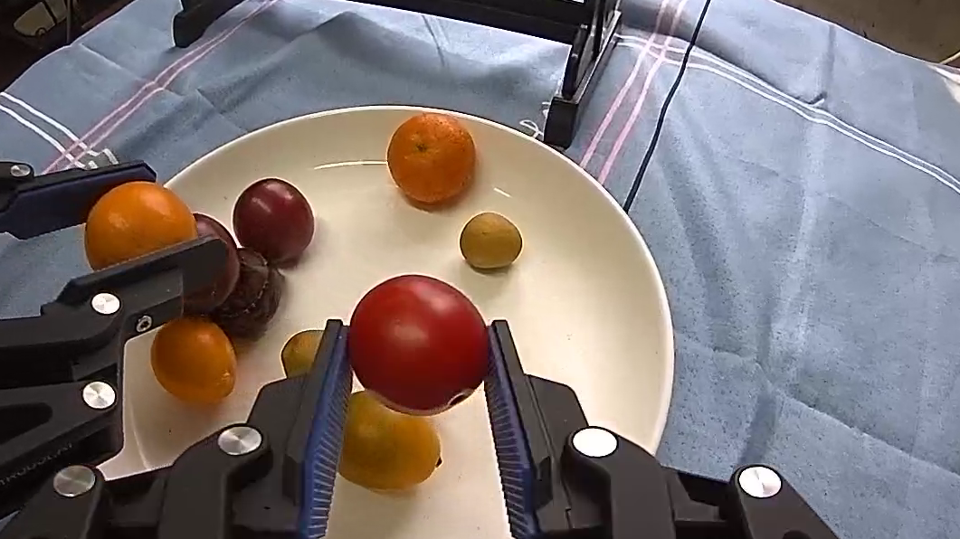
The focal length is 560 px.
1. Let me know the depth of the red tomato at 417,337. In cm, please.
10.9 cm.
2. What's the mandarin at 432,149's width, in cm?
4.4 cm.
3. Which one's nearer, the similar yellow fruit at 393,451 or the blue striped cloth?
The similar yellow fruit.
